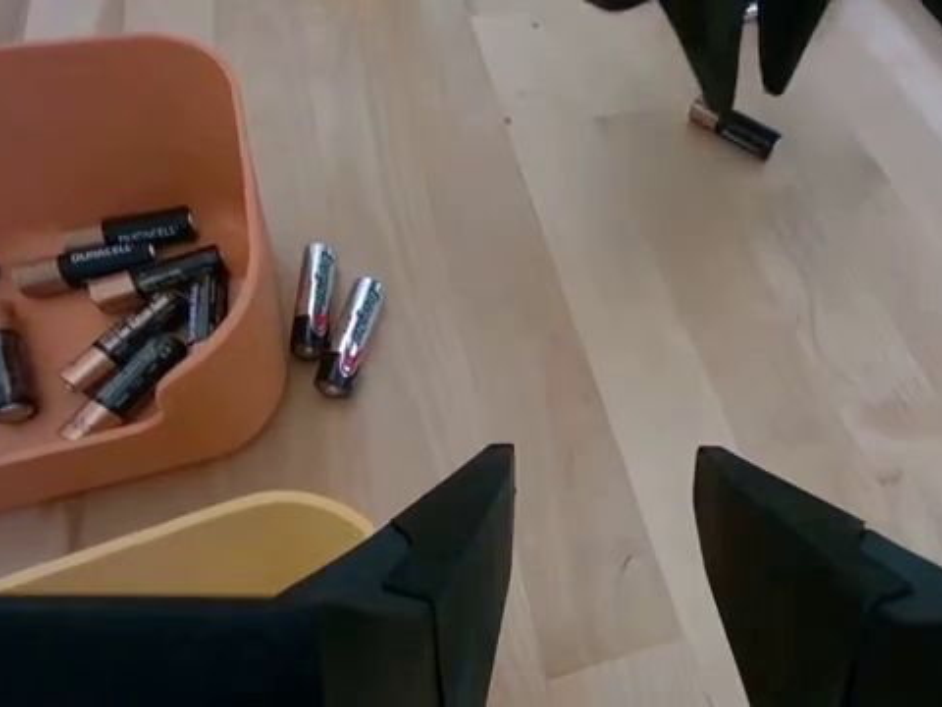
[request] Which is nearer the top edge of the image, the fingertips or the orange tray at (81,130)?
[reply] The orange tray at (81,130).
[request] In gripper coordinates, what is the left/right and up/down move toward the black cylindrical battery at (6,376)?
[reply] Left by 204 mm; down by 29 mm.
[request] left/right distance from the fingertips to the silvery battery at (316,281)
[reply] Left by 105 mm.
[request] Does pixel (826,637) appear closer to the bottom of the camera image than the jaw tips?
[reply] Yes.
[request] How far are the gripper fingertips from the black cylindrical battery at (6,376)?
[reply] 233 mm.
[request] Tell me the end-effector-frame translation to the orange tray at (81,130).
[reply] Left by 188 mm; up by 52 mm; forward by 155 mm.
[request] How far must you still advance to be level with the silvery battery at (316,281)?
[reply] 153 mm.
